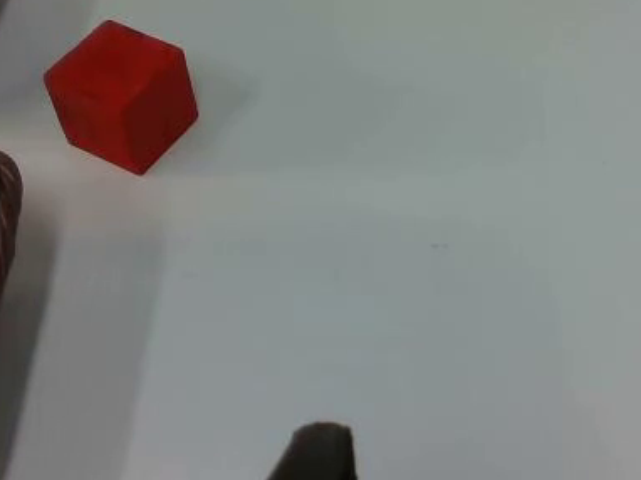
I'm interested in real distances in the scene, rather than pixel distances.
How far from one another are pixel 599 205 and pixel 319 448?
410mm

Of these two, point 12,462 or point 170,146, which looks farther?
point 170,146

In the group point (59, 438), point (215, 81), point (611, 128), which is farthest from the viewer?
point (215, 81)

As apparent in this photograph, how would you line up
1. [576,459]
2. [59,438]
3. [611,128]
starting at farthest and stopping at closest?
[611,128]
[59,438]
[576,459]

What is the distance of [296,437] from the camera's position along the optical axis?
42.9 cm

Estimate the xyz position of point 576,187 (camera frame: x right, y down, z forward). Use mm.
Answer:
(127, -26, 501)

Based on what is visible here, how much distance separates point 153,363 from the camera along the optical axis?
461 mm

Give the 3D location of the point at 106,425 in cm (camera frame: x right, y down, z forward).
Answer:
(-9.0, 7.8, 44.3)

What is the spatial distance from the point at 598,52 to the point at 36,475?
361 mm

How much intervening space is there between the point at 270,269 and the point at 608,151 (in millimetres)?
183

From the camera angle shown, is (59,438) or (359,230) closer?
(59,438)

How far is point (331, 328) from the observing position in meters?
0.46

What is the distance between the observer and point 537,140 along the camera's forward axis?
1.719 feet

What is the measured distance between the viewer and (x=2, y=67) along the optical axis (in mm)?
593

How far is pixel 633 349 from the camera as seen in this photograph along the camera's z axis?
44.1 centimetres

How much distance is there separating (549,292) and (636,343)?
0.04 m

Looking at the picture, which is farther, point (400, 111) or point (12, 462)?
point (400, 111)

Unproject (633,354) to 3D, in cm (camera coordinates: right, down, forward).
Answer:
(13.6, 5.0, 43.9)

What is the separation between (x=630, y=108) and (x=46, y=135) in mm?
310

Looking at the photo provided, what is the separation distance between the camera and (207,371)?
0.46m

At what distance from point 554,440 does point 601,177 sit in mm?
150

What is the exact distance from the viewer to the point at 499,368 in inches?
17.38

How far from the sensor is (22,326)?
480 millimetres
